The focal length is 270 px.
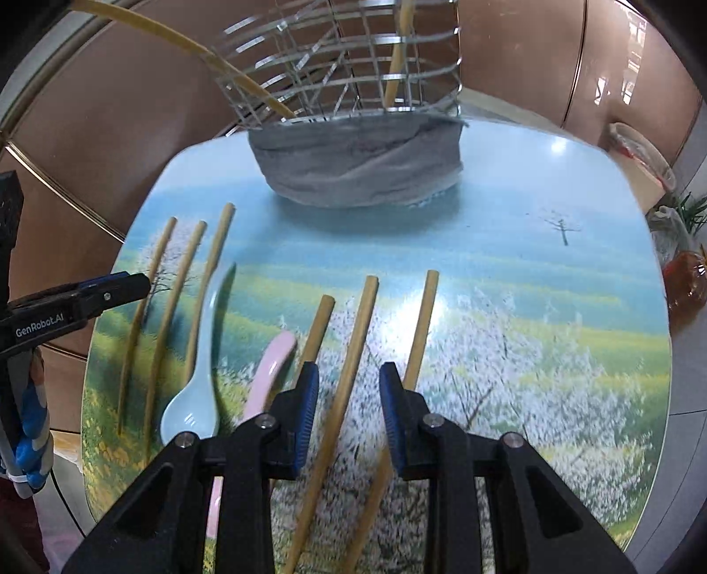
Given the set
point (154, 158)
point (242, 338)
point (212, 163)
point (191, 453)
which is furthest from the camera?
point (154, 158)

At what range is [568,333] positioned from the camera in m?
0.129

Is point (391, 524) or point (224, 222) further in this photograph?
point (224, 222)

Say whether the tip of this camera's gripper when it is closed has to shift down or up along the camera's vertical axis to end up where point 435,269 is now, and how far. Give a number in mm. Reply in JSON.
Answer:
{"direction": "up", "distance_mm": 55}

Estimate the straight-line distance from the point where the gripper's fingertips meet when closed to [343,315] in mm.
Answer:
46

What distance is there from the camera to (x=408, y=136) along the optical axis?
121 millimetres

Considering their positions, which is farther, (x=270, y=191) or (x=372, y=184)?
(x=270, y=191)

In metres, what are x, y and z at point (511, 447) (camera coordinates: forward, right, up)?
(0.059, 0.047, -0.043)

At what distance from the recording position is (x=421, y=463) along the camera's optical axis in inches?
2.57

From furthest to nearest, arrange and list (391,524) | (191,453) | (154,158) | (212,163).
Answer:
(154,158), (212,163), (391,524), (191,453)

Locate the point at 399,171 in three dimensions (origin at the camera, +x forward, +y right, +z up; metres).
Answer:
(0.139, 0.028, 0.071)

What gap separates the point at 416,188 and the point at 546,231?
0.334 feet

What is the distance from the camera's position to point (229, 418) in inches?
6.26

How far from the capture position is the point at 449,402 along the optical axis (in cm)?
13.5

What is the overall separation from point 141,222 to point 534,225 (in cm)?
42.9

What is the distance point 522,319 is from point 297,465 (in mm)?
145

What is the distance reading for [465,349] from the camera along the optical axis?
0.143 metres

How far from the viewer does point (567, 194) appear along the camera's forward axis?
0.520 feet

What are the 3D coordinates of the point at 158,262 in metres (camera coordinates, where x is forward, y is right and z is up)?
(0.231, -0.199, 0.037)

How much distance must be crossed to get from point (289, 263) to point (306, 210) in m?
0.048

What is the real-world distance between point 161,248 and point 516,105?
1.177 m

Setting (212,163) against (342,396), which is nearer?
(342,396)

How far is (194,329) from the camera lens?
18.9 centimetres

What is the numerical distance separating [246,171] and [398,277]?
0.196 meters

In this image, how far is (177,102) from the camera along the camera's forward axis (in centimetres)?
26.3

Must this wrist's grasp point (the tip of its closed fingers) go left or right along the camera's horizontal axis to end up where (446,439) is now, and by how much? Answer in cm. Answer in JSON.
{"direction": "right", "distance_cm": 2.7}

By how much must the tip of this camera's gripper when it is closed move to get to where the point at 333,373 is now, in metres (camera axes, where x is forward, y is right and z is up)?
(0.027, -0.011, -0.008)
